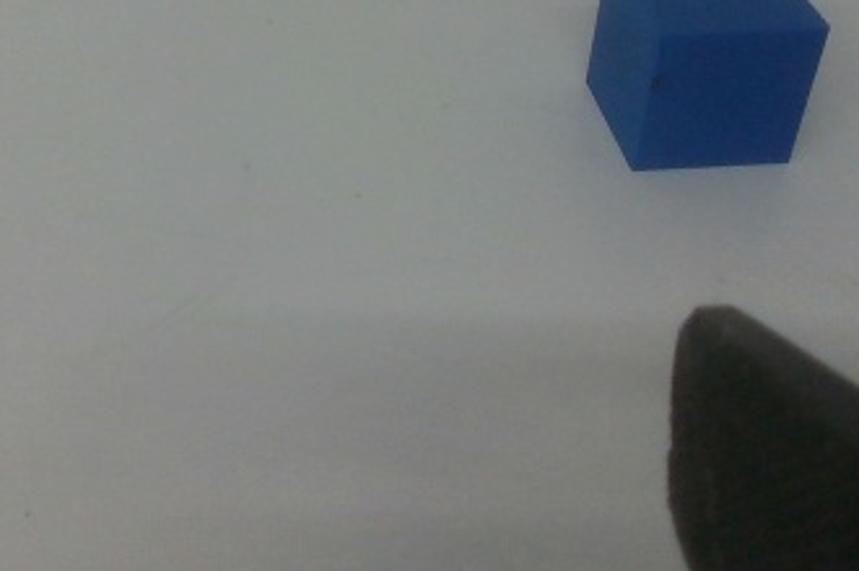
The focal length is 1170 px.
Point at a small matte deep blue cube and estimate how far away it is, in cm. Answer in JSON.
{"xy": [709, 42], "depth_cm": 33.8}
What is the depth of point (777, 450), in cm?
9.5
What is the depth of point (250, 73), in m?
0.414
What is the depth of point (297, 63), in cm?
42.0
